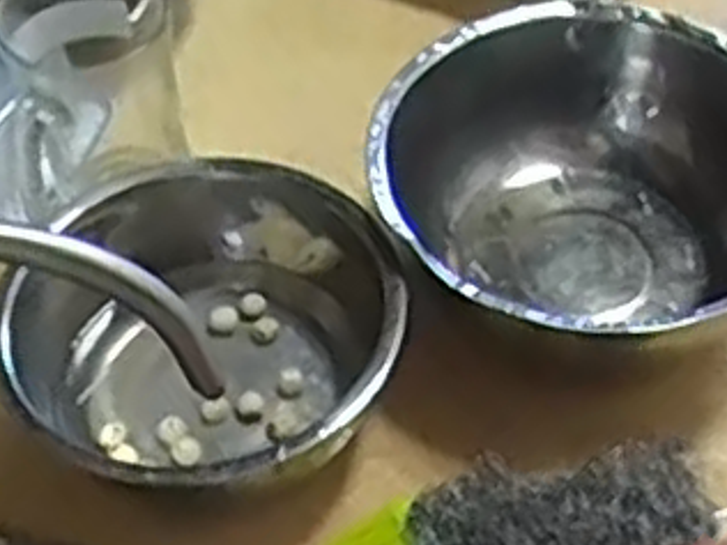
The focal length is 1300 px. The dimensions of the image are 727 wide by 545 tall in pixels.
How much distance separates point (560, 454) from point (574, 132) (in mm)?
171

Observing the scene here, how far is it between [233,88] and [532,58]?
18.4 centimetres

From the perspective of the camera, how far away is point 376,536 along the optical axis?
1.827 feet

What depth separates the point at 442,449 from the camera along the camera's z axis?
1.946 feet

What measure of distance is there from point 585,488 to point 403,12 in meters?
0.343

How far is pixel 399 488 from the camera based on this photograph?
1.879ft

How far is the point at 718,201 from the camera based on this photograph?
62.9cm

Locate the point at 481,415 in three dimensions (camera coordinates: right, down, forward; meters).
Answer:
(0.055, 0.066, 0.598)

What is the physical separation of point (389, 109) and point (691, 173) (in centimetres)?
15.7

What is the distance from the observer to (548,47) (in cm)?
65.5

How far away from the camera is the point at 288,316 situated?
2.077 ft

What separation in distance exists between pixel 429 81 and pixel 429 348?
141 millimetres

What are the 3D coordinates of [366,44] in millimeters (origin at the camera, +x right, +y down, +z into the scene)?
(3, -129, 745)

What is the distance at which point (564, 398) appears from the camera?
596 mm

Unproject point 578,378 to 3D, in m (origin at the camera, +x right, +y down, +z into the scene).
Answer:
(0.100, 0.049, 0.598)

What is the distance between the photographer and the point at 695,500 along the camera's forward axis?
0.548 meters

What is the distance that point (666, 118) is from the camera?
639 mm

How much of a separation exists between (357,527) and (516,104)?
232 millimetres
